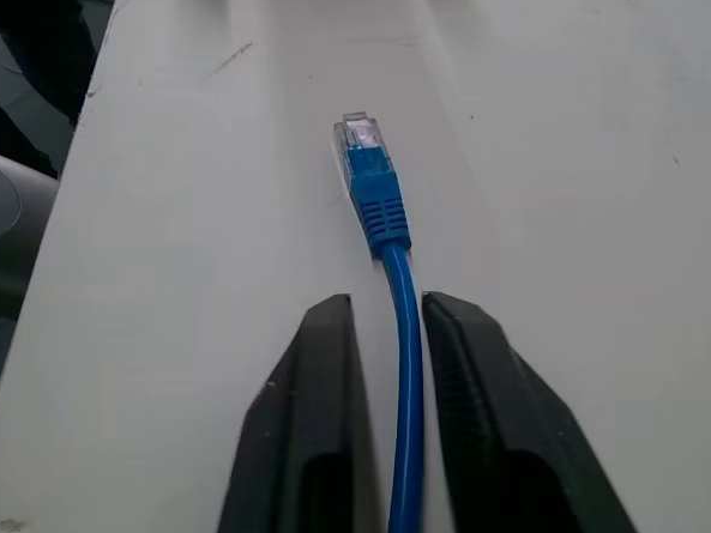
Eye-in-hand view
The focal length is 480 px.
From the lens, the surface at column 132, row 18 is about 15.7 cm away.
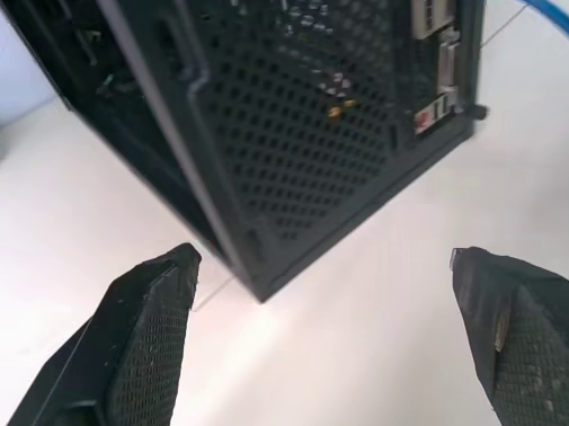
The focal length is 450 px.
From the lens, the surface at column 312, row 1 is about 17.6 cm away.
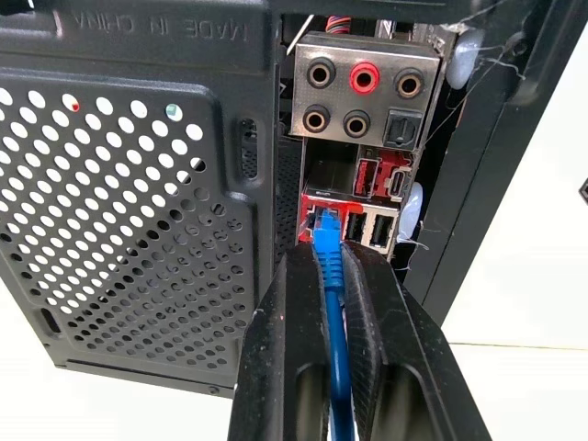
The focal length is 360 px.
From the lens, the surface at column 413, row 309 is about 6.7 cm away.
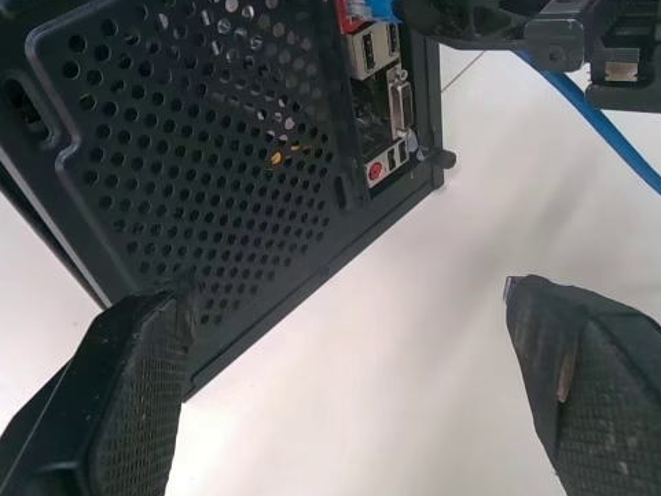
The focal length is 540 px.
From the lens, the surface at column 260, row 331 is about 26.1 cm away.
